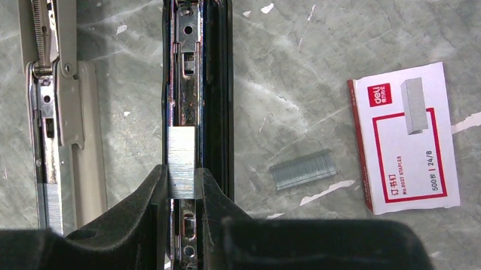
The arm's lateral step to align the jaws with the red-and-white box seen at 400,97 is 10.1 cm right.
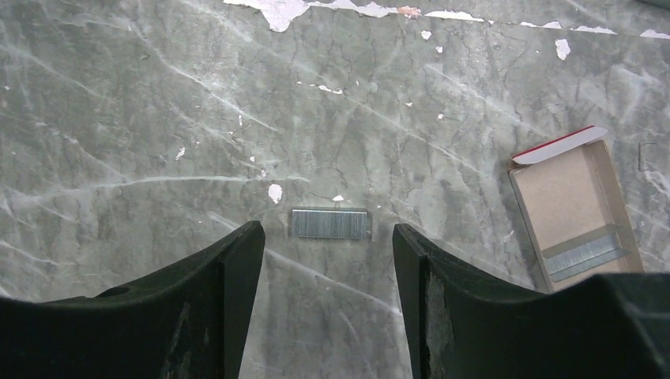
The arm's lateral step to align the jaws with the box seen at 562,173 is 10.6 cm right.
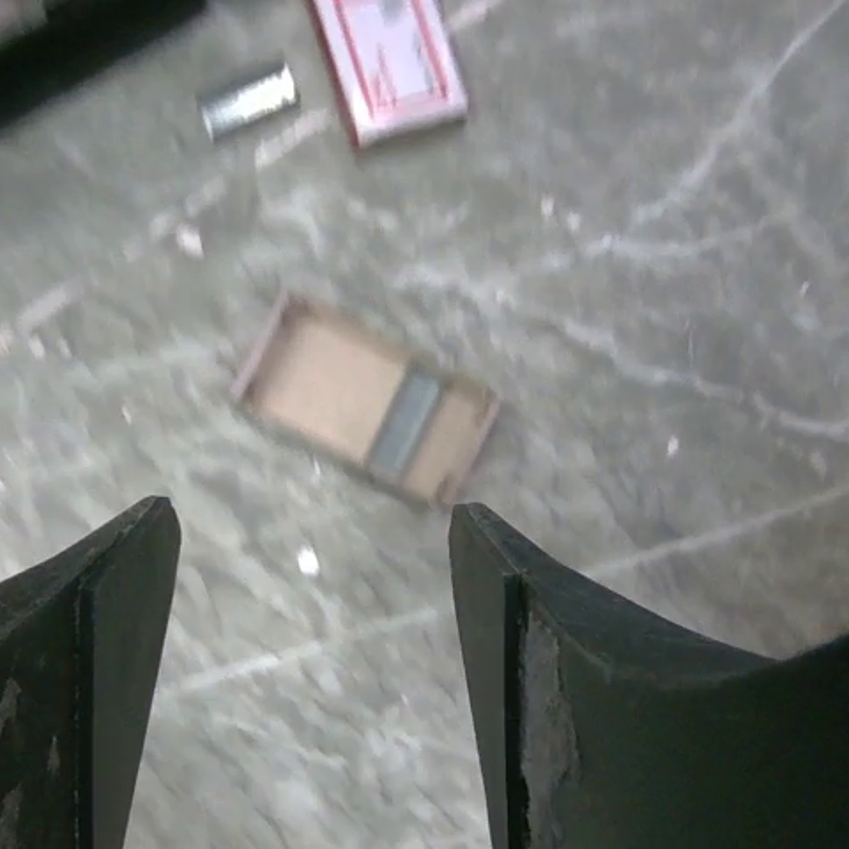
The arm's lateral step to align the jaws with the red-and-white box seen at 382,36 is 1.8 cm right.
